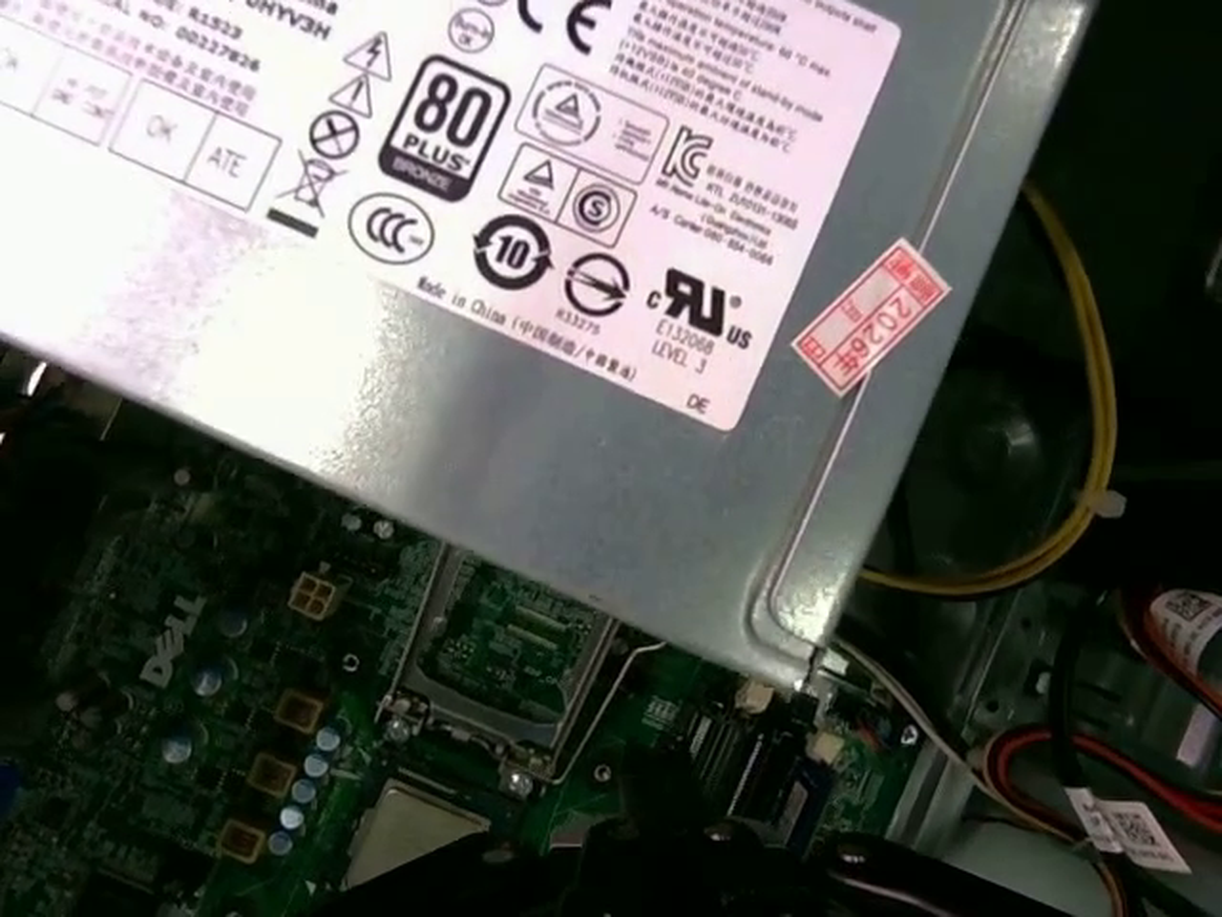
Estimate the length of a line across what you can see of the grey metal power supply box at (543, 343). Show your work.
True size ≈ 8.5 cm
Opposite edges: (16, 343), (953, 343)
Size in pixels = 953 - 16 = 937 px
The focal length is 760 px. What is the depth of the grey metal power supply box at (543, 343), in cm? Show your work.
Depth = focal length · true size / size in pixels = 760 · 8.5 / 937 = 6.9 cm
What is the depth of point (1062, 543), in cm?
15.3
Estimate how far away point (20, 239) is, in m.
0.066
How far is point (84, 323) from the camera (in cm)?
6.6
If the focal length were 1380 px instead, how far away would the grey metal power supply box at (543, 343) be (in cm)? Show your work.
Depth = focal length · true size / size in pixels = 1380 · 8.5 / 937 = 12.5 cm
